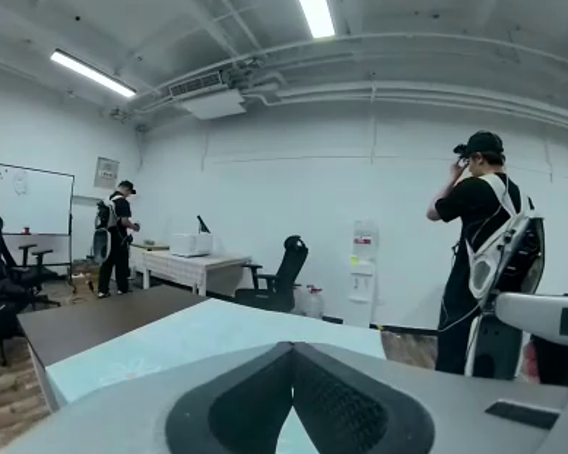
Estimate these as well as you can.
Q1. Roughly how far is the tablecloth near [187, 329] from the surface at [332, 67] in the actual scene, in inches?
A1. About 122.8 in.

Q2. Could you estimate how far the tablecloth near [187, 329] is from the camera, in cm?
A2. About 71.9 cm.

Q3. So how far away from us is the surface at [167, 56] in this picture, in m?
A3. Roughly 2.373 m from the viewpoint.

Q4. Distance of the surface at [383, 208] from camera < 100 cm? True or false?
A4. False.

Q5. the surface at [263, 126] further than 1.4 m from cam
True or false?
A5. True.

